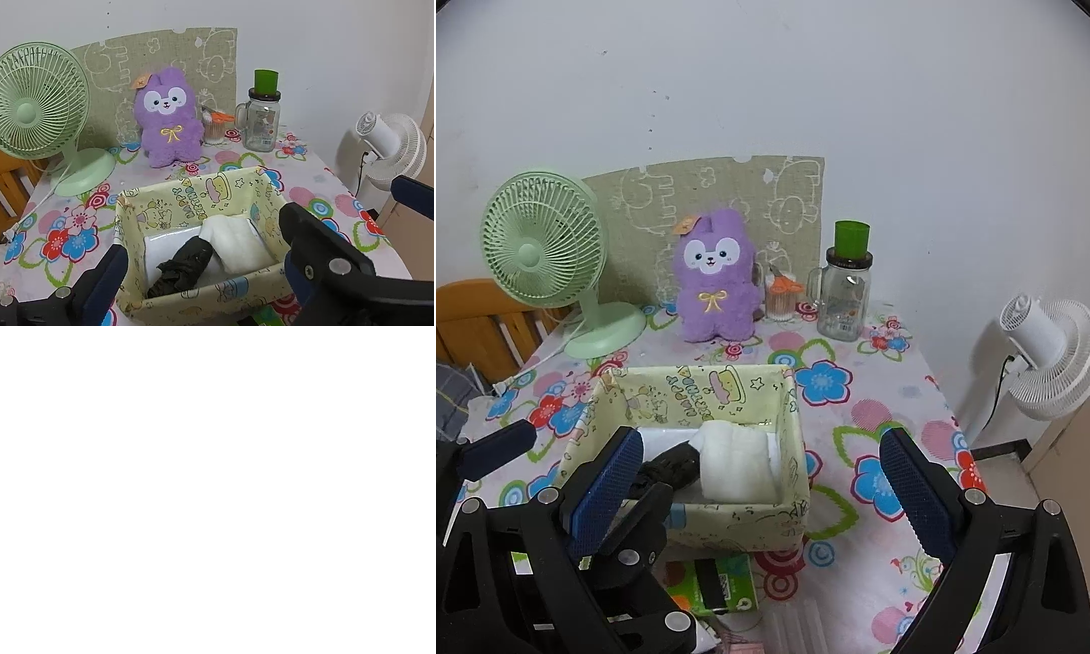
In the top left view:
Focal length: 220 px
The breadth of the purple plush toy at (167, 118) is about 13 cm.
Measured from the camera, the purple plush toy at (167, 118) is 43 cm away.
